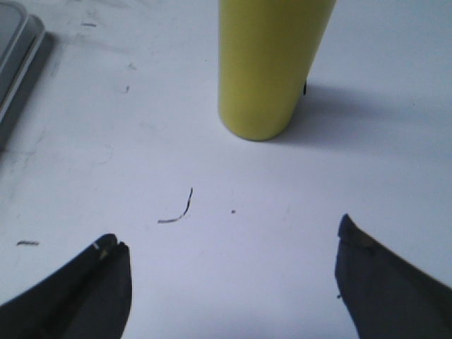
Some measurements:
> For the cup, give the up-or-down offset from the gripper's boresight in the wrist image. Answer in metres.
up 0.067 meters
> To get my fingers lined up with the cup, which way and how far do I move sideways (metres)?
right 0.021 meters
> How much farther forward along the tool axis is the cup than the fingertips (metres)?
around 0.100 meters
